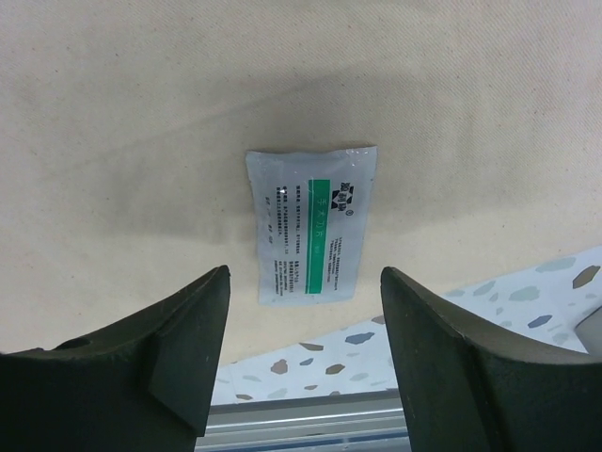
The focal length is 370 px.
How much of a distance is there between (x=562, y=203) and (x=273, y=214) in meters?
0.129

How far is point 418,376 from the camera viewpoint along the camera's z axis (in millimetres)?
103

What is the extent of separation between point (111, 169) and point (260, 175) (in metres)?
0.053

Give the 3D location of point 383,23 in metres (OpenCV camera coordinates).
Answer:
(0.022, -0.060, 0.106)

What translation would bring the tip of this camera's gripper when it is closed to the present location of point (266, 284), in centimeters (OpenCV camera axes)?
(-1.9, 0.8, 3.4)

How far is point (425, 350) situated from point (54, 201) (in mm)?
141

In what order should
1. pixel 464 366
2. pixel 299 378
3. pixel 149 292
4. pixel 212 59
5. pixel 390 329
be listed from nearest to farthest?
pixel 464 366 < pixel 212 59 < pixel 390 329 < pixel 149 292 < pixel 299 378

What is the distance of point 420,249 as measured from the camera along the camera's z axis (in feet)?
0.575

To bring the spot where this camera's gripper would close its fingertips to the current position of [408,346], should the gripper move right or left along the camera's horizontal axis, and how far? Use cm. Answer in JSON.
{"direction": "right", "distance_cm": 3.2}

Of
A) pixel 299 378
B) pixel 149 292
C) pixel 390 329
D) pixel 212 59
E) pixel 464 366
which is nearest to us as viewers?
pixel 464 366

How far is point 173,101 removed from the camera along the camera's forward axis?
117 millimetres

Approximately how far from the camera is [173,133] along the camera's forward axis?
0.408 feet

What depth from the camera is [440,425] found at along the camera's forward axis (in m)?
0.086

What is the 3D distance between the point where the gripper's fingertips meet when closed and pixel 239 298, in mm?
56

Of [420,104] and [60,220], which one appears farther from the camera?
[60,220]

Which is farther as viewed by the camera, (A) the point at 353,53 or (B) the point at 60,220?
(B) the point at 60,220

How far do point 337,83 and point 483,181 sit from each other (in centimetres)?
7.4

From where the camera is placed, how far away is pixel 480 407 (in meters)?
0.066

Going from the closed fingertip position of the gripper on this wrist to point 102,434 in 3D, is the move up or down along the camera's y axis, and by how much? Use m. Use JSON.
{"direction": "down", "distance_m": 0.017}

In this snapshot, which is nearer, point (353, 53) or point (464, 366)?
point (464, 366)

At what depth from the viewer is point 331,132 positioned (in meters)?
0.129

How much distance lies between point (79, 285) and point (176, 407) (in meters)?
0.113

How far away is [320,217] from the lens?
0.154 metres

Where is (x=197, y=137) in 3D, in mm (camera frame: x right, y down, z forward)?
(-38, -32, 126)

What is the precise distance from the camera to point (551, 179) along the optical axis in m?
0.153

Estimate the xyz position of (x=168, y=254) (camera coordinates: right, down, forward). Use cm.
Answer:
(-6.2, 1.0, 16.4)

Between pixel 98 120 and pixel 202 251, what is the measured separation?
0.067 meters
